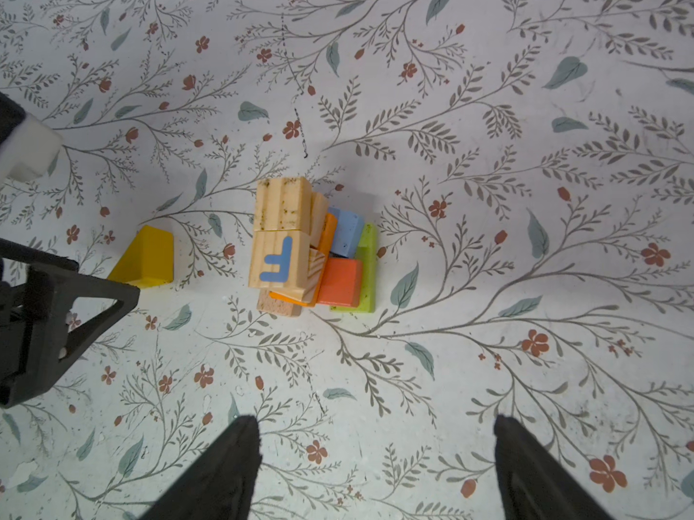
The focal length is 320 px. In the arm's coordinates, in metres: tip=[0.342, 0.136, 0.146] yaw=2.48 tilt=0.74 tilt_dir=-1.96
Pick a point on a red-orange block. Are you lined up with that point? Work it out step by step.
Red-orange block: pixel (339, 290)
Where the gripper would land, going straight down: (420, 379)
Gap right in the image ≈ -0.047 m
Gap up in the image ≈ 0.055 m
Image right, in the arm's axes = (cos(yaw), sin(yaw)) = (cos(2.48), sin(2.48)) = (-0.789, 0.614)
Image up, in the arm's axes = (-sin(yaw), cos(yaw)) = (-0.614, -0.789)
Move = gap right × image right + gap up × image up = -0.047 × (-0.789, 0.614) + 0.055 × (-0.614, -0.789) = (0.003, -0.072) m
New position = tip + move = (0.342, 0.136) + (0.003, -0.072) = (0.345, 0.064) m
Distance to move = √(0.003² + (-0.072)²) = 0.072 m
Lined up (within 0.02 m)? 0.072 ≥ 0.02, so no
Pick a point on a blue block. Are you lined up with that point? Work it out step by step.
Blue block: pixel (349, 228)
Where the gripper would land, going straight down: (420, 379)
Gap right in the image ≈ -0.040 m
Gap up in the image ≈ 0.094 m
Image right, in the arm's axes = (cos(yaw), sin(yaw)) = (cos(2.48), sin(2.48)) = (-0.789, 0.614)
Image up, in the arm's axes = (-sin(yaw), cos(yaw)) = (-0.614, -0.789)
Move = gap right × image right + gap up × image up = -0.040 × (-0.789, 0.614) + 0.094 × (-0.614, -0.789) = (-0.026, -0.099) m
New position = tip + move = (0.342, 0.136) + (-0.026, -0.099) = (0.316, 0.037) m
Distance to move = √((-0.026)² + (-0.099)²) = 0.102 m
Lined up (within 0.02 m)? 0.102 ≥ 0.02, so no
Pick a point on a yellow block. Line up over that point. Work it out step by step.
Yellow block: pixel (285, 193)
Where the gripper would land, going straight down: (420, 379)
Gap right in the image ≈ -0.065 m
Gap up in the image ≈ 0.101 m
Image right, in the arm's axes = (cos(yaw), sin(yaw)) = (cos(2.48), sin(2.48)) = (-0.789, 0.614)
Image up, in the arm's axes = (-sin(yaw), cos(yaw)) = (-0.614, -0.789)
Move = gap right × image right + gap up × image up = -0.065 × (-0.789, 0.614) + 0.101 × (-0.614, -0.789) = (-0.011, -0.120) m
New position = tip + move = (0.342, 0.136) + (-0.011, -0.120) = (0.331, 0.016) m
Distance to move = √((-0.011)² + (-0.120)²) = 0.121 m
Lined up already (within 0.02 m)? 0.121 ≥ 0.02, so no
